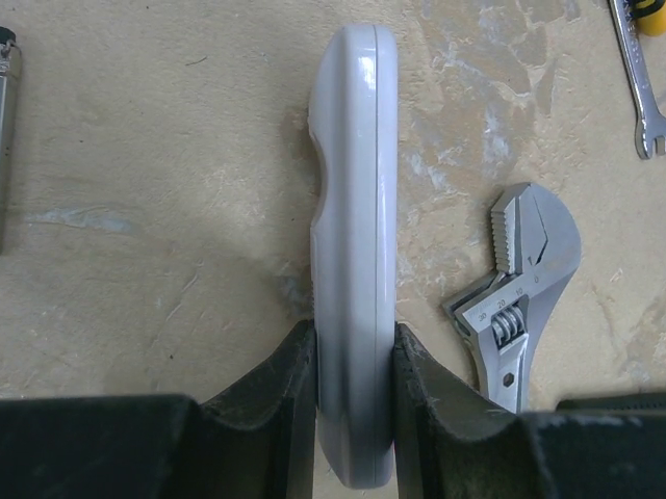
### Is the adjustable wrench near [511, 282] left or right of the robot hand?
right

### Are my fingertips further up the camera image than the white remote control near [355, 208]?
no

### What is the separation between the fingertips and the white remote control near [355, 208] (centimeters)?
approximately 5.1 cm

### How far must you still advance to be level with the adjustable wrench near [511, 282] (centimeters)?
approximately 3.4 cm

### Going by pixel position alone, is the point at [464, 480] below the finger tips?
yes

